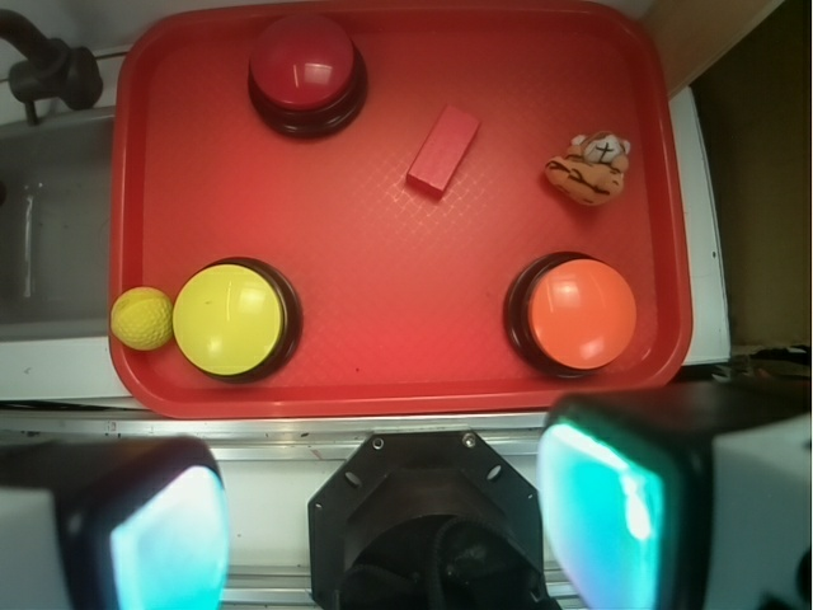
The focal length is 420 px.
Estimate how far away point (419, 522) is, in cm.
20.0
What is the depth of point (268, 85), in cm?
27.0
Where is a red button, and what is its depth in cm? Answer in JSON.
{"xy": [306, 65], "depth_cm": 26.8}
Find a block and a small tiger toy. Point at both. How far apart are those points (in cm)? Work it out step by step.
Block: at (443, 151), depth ~ 28.1 cm
Small tiger toy: at (591, 169), depth ~ 27.0 cm
Offset in the image plane ~ 9.7 cm
Depth offset = 28.1 - 27.0 = 1.1 cm
Straight-line distance = sqrt(offset in the image plane**2 + depth offset**2) = sqrt(9.7**2 + 1.1**2) = 9.8 cm
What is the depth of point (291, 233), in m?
0.290
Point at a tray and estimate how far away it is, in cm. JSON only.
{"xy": [382, 369], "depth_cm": 28.6}
